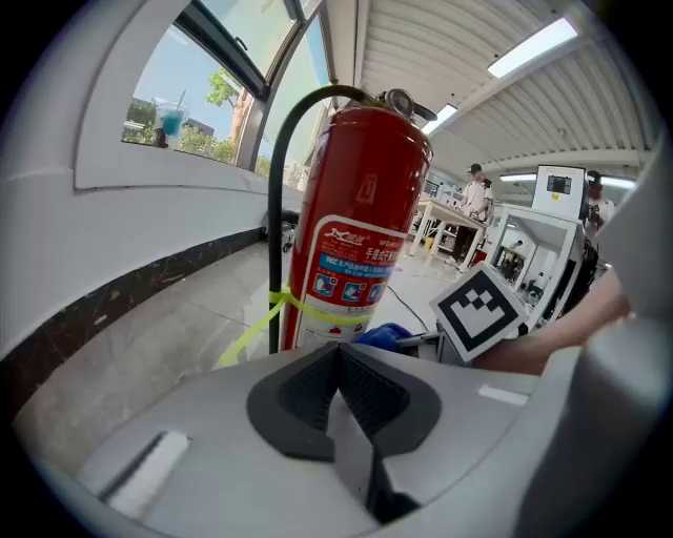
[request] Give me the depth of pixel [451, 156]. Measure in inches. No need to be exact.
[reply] 135in
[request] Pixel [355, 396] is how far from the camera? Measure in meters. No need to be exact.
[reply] 0.08m
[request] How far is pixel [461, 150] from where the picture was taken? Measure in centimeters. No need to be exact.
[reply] 297cm
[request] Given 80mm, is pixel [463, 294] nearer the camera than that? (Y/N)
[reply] N
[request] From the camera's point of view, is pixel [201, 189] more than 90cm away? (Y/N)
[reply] N
